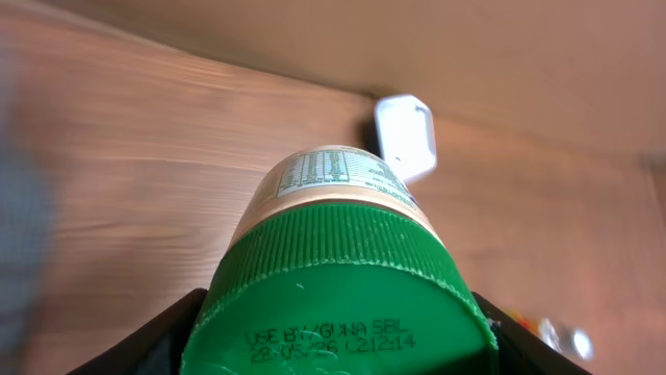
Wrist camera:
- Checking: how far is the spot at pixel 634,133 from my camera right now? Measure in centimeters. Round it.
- Approximately 72cm.
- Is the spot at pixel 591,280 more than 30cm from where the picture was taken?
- yes
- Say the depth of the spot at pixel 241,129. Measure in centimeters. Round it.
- The camera is 50cm from the spot at pixel 241,129.
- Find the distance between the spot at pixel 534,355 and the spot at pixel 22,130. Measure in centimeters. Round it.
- That's roughly 54cm.
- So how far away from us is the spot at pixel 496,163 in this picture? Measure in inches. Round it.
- Roughly 28in.
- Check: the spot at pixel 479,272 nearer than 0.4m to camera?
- no
